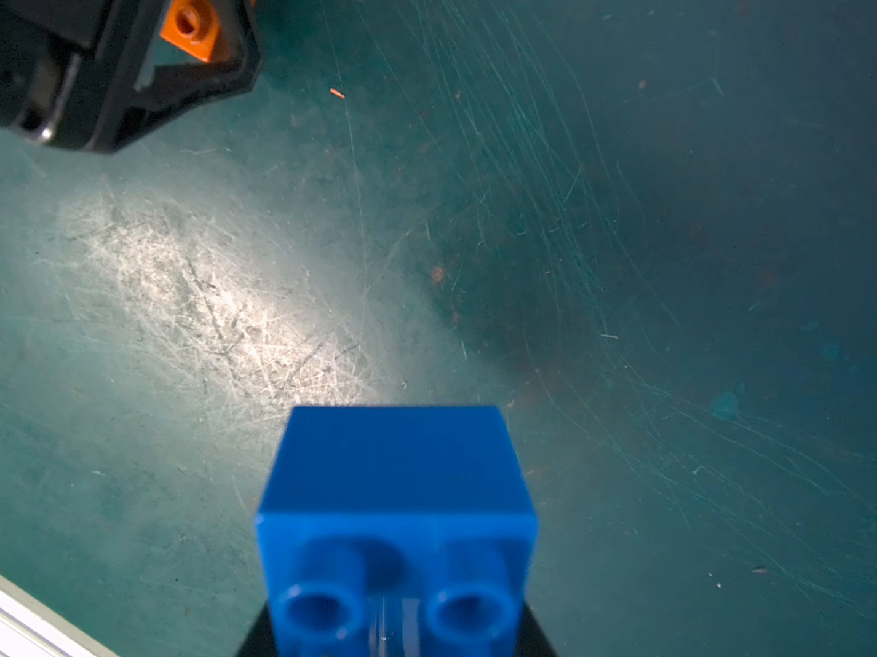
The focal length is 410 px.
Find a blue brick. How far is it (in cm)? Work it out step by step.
Pixel: (395, 521)
Edge pixels: (262, 563), (528, 563)
Size in pixels = 528 - 262 = 266 px
Real size ≈ 4.0 cm
Depth = focal length * real size / size in pixels = 410 * 4.0 / 266 = 6.2 cm
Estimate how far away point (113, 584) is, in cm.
23.5
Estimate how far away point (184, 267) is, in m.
0.183
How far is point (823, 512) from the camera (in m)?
0.197
